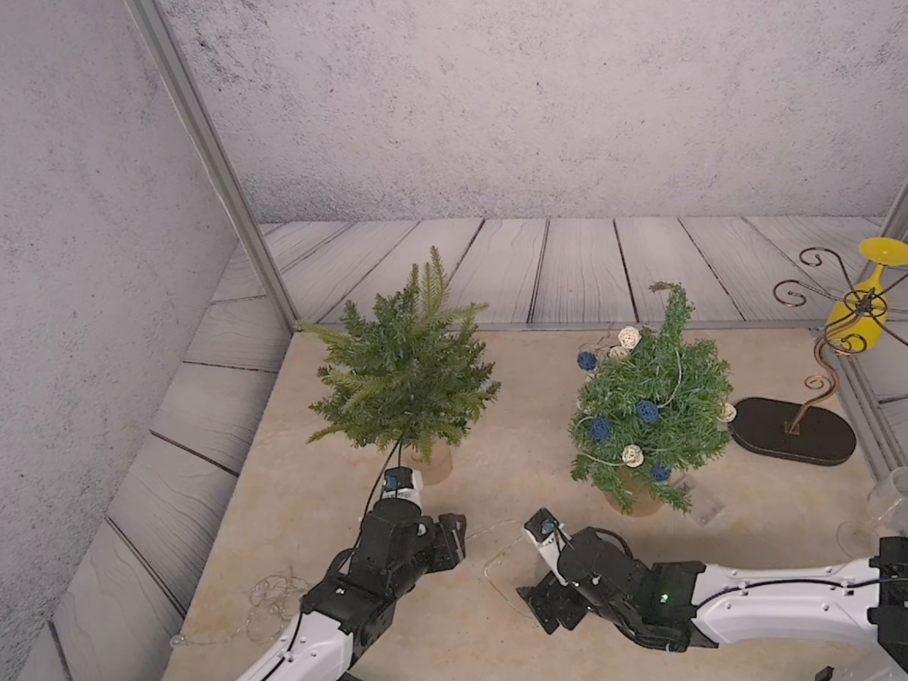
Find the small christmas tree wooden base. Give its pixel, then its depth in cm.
(632, 491), 83.5 cm
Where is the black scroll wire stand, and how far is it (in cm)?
(865, 313), 82.2 cm
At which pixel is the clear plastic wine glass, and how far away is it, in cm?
(903, 496), 77.5 cm
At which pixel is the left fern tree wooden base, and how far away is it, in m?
(410, 370), 0.722 m
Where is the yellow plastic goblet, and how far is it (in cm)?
(857, 320), 84.0 cm
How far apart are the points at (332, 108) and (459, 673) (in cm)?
87.4
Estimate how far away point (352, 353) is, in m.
0.73
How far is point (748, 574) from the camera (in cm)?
56.0
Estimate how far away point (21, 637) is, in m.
0.61
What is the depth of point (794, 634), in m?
0.52
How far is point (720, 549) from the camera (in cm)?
92.8
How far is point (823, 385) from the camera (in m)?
0.95
